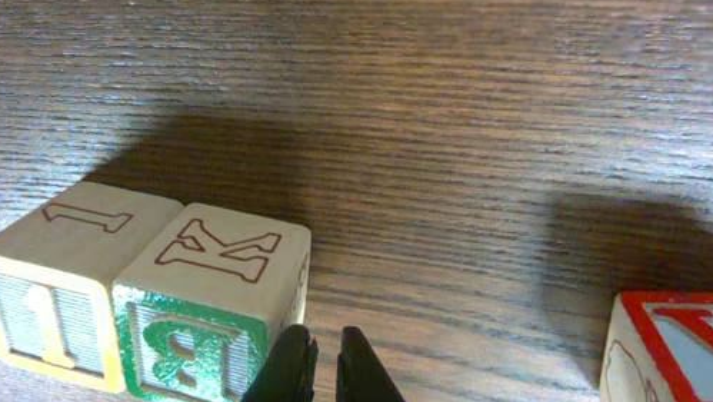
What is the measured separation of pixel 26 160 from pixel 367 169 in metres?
0.084

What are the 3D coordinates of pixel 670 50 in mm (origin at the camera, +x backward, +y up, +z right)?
(-77, 24, 51)

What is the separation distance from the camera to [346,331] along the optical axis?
91 mm

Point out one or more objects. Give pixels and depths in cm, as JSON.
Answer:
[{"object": "green block", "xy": [209, 316], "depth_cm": 7.6}, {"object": "yellow block", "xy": [47, 298], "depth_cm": 8.3}]

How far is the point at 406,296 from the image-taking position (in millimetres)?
108

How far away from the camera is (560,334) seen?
0.351ft

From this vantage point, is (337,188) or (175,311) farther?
(337,188)

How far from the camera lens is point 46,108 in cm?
9.9

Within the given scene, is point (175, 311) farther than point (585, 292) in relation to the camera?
No

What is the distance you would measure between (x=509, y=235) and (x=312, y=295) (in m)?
0.047

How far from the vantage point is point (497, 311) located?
0.107 m

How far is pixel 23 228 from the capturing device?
0.089 meters

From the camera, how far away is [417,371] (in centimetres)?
11.9

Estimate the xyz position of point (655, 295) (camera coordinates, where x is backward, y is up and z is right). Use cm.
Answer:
(-9.6, -1.8, 5.8)

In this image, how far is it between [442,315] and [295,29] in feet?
0.231

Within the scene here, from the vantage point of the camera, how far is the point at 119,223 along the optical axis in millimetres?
94

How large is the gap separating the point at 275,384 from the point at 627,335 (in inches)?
2.65
